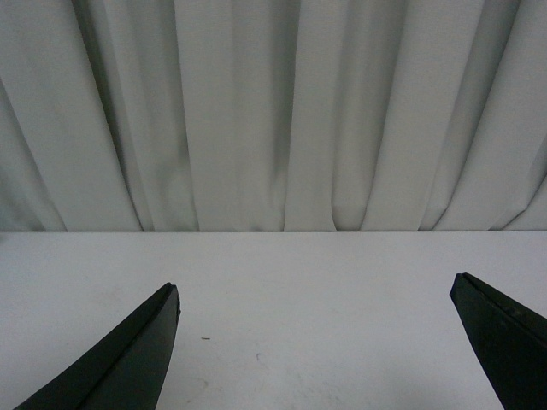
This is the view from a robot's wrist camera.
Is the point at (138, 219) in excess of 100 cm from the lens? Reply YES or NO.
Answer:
NO.
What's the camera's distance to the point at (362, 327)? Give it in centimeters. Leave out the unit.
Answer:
40.8
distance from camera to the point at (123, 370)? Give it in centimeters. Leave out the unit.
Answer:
7.1
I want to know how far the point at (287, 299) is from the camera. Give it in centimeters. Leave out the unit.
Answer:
44.7
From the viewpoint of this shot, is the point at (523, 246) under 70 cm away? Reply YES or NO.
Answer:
YES.
